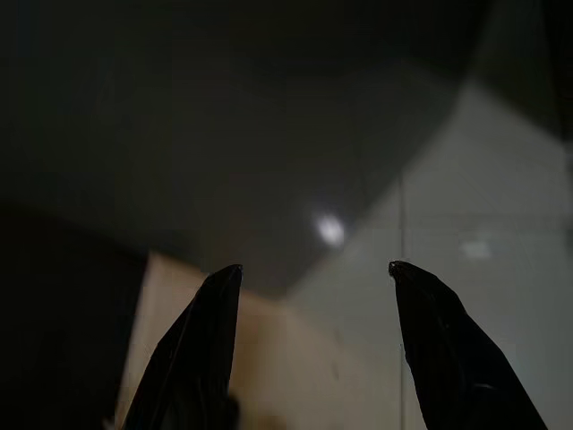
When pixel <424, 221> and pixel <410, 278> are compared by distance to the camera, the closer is pixel <410, 278>.
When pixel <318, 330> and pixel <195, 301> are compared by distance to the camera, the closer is pixel <195, 301>.
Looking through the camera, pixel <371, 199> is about 81 centimetres away.
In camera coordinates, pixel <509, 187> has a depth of 77 centimetres.
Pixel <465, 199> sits 78 centimetres from the camera.
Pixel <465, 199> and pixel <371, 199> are 20 centimetres apart.
